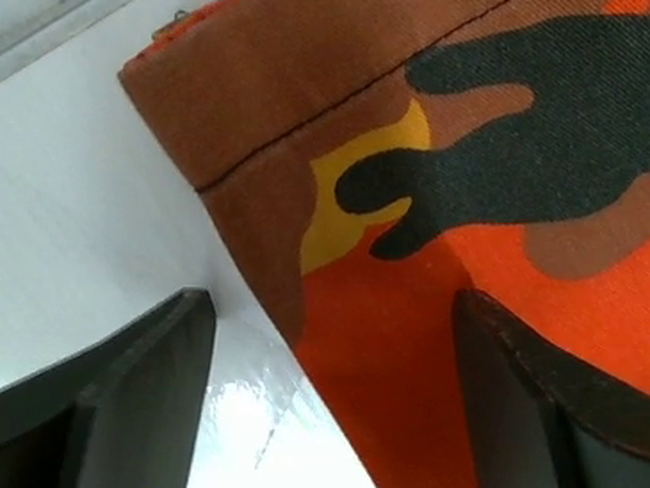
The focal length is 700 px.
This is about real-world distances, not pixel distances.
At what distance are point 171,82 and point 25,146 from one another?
40mm

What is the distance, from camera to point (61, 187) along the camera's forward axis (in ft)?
0.48

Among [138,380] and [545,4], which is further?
[545,4]

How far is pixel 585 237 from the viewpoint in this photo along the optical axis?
0.448ft

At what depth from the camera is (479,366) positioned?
0.396 feet

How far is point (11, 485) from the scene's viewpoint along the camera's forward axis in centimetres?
6.7

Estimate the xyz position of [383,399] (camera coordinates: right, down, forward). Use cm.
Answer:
(1.2, 3.2, 14.2)

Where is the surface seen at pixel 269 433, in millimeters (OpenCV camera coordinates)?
(-13, 44, 164)

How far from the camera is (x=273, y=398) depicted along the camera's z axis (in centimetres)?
16.1

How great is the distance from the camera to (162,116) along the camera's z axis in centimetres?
12.6

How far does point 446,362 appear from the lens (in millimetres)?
141

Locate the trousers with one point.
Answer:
(636, 56)

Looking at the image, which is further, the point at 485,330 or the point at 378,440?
the point at 378,440

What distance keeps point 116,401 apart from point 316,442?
7.9cm

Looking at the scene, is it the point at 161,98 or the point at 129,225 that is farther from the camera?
the point at 129,225

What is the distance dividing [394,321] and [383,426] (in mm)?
23

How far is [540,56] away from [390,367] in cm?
6.7

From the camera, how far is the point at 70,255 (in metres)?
0.15
